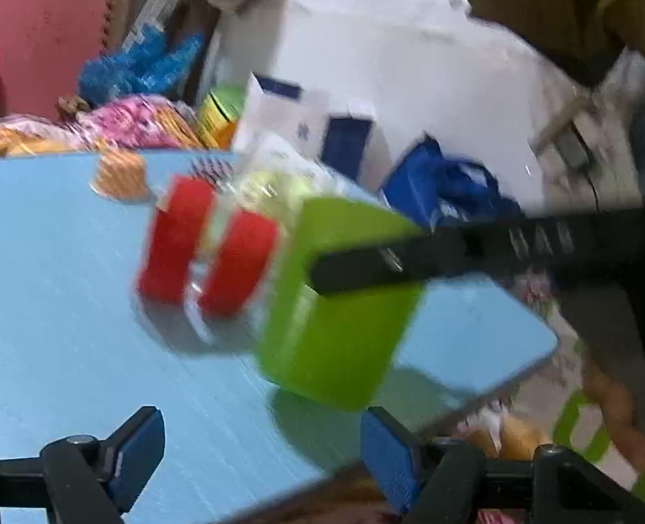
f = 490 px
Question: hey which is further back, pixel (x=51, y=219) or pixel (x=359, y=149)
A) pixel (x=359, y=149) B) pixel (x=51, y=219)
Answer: A

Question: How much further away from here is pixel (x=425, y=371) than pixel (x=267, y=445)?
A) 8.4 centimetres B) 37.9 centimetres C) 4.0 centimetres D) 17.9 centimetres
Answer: A

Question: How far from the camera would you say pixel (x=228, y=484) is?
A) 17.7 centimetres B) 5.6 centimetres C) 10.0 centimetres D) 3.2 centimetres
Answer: A

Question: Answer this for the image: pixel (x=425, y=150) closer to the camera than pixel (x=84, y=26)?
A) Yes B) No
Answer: A

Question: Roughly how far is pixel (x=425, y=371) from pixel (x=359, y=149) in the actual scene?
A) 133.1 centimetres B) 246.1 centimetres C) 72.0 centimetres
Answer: C

